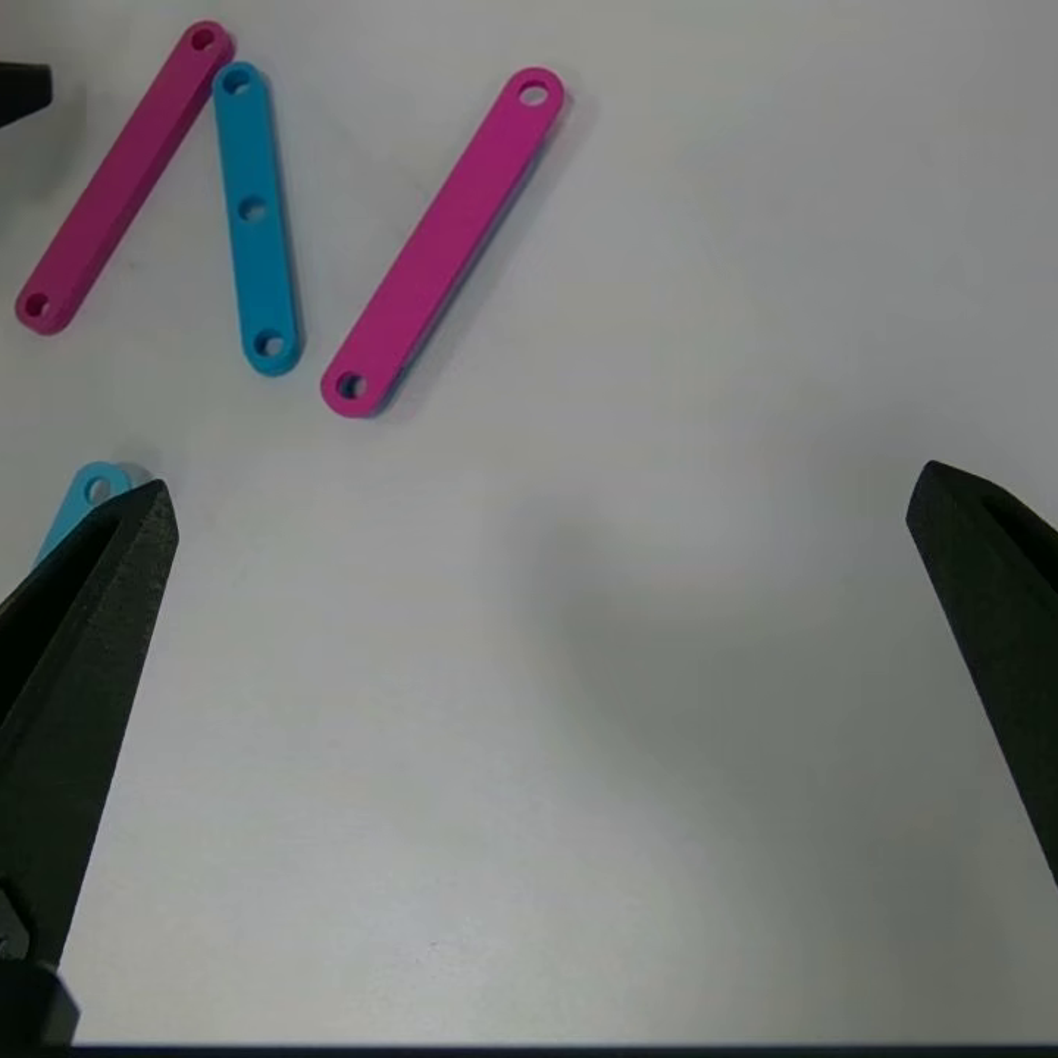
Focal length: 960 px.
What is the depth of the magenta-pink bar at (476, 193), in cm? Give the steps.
True size ≈ 13.1 cm
Edge pixels: (338, 413), (552, 74)
Size in pixels = √((552 - 338)² + (413 - 74)²) = 401 px
Depth = focal length · true size / size in pixels = 960 · 13.1 / 401 = 31.4 cm
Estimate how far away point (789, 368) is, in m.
0.28
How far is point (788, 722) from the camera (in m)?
0.26
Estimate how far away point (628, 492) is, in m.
0.28
